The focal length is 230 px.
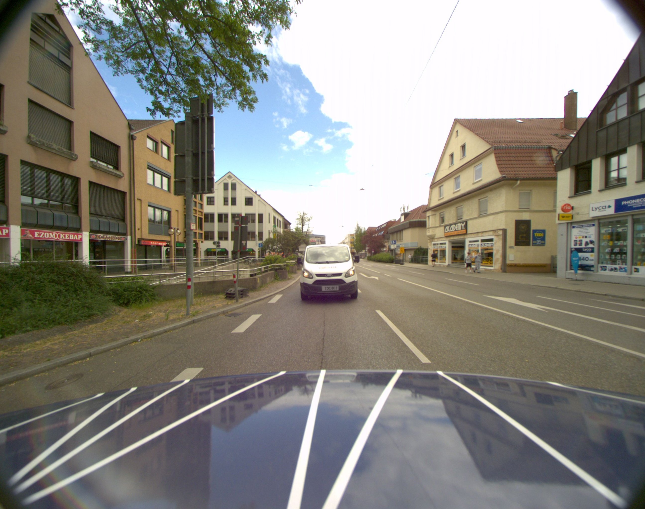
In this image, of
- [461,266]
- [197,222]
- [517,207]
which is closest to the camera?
[517,207]

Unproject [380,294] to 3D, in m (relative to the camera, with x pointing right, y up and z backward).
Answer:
(2.26, -1.52, -9.05)

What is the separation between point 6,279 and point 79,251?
12844mm

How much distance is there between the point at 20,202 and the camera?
11380mm

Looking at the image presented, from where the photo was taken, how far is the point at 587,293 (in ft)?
29.7

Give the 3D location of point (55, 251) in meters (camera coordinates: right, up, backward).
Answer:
(-17.75, 0.37, -14.99)

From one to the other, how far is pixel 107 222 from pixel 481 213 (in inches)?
1167

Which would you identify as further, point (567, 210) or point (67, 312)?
point (567, 210)

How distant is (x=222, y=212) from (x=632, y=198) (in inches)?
1820

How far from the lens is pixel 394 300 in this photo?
26.2 feet

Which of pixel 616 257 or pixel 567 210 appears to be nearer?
pixel 616 257

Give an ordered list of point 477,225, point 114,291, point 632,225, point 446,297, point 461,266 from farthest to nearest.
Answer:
point 461,266, point 477,225, point 632,225, point 446,297, point 114,291

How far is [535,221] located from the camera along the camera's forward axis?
17098 mm

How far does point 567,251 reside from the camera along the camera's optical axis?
12834 millimetres

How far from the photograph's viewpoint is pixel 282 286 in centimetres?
1187

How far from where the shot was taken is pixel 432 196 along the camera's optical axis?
2875 centimetres

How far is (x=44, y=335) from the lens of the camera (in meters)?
4.28

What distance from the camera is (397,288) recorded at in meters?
10.3

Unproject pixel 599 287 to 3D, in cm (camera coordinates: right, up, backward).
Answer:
(1287, -141, -1057)

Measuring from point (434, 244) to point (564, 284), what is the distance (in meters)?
17.6

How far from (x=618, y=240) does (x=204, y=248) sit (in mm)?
48082

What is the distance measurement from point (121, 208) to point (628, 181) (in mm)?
30178

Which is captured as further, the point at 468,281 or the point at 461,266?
the point at 461,266
